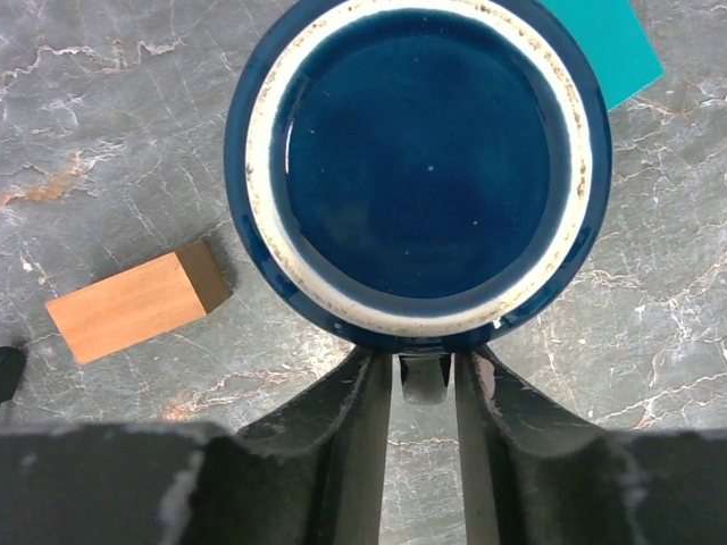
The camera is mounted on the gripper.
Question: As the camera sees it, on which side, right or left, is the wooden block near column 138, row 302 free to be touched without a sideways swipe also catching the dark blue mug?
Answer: Left

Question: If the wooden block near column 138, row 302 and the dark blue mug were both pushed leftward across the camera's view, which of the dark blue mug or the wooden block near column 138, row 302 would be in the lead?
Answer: The wooden block

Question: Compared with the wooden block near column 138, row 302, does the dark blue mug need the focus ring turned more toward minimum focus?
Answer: Yes

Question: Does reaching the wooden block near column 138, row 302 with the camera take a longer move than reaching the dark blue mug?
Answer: Yes

